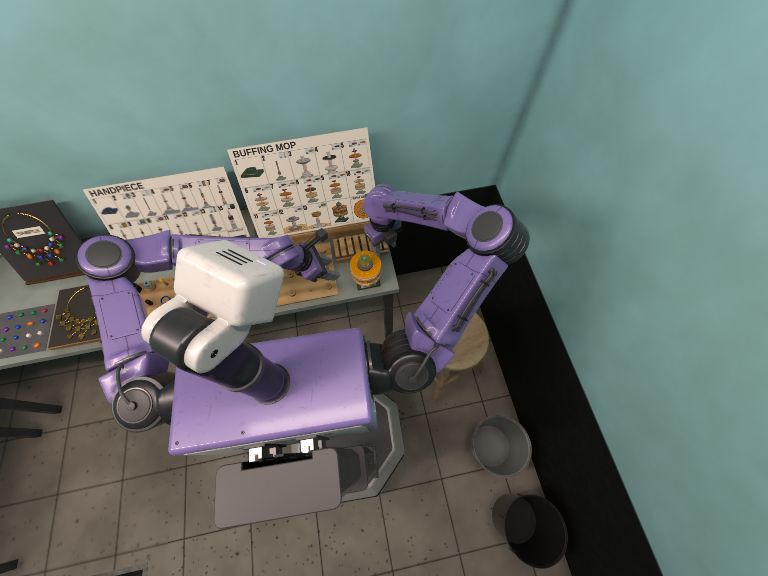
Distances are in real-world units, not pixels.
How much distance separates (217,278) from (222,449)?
0.390m

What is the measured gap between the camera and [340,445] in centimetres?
152.3

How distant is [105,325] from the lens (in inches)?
25.80

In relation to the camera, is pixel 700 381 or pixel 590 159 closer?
pixel 700 381

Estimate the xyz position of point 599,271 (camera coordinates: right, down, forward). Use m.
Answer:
(0.599, -0.046, 0.983)

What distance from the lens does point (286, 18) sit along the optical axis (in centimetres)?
81.3

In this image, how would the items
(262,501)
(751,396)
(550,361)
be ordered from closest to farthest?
(262,501), (751,396), (550,361)

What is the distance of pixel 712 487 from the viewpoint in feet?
2.493

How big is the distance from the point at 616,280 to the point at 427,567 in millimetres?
1447

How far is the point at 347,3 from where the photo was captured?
2.661ft

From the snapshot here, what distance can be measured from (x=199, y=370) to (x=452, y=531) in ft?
5.542

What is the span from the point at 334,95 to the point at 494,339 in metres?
1.428

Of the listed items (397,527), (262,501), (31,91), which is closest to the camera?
(262,501)

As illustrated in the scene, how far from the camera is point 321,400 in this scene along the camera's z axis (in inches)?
23.33

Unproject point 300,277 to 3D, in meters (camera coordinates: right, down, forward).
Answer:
(-0.287, -0.036, 1.216)

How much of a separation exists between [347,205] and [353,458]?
0.774 m

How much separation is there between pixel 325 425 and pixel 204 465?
1.529 meters

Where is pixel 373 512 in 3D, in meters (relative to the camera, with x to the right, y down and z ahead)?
(-0.048, 1.036, 1.632)

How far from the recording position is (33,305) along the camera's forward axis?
3.930ft

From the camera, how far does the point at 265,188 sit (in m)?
1.120

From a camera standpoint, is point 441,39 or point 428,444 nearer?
point 441,39

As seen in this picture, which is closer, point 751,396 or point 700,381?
point 751,396

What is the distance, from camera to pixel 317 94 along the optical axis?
0.995 m
